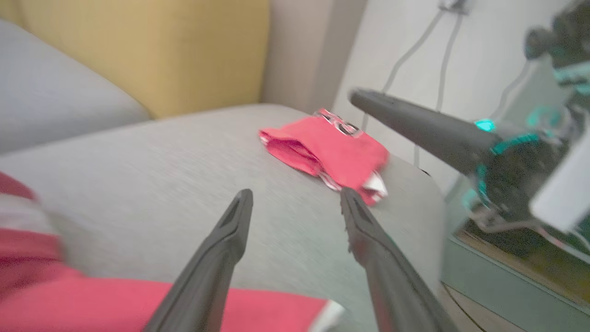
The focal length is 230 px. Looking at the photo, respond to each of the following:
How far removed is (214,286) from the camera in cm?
6.4

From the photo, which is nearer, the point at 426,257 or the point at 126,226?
the point at 126,226

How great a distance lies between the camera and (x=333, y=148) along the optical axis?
1.278ft

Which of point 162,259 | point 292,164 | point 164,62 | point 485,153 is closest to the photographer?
point 485,153

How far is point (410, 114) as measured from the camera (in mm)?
179

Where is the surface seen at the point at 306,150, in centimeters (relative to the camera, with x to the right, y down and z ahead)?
(1.9, -4.3, 37.7)

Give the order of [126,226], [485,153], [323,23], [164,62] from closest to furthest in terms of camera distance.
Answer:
[485,153]
[126,226]
[164,62]
[323,23]

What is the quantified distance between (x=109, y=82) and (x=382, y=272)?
2.964 ft

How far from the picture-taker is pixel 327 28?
634 millimetres

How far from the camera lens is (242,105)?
2.021ft

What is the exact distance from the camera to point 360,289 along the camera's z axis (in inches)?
9.07

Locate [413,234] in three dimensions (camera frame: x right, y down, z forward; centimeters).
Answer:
(16.6, 8.2, 31.5)

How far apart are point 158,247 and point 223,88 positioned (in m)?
0.45

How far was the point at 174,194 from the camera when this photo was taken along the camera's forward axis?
0.27m

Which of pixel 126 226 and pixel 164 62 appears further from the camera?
pixel 164 62

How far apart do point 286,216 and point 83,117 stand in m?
0.48

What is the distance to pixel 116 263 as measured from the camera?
7.32 inches

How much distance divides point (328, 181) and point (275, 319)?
22.3 cm

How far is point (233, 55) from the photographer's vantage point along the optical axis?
0.53 metres

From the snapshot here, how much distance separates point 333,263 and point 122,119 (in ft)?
1.76

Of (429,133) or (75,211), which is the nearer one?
(429,133)

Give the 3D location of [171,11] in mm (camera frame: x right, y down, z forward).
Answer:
(-287, -381, 504)

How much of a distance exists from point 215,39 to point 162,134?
0.27 m
